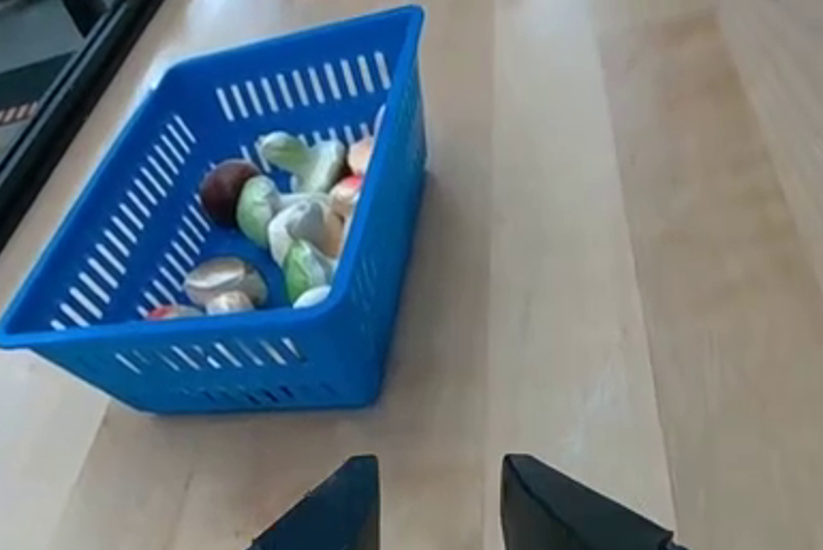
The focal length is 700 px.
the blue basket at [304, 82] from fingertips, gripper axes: left: 0.042 m, up: 0.071 m and forward: 0.201 m
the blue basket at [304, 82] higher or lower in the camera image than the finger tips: higher
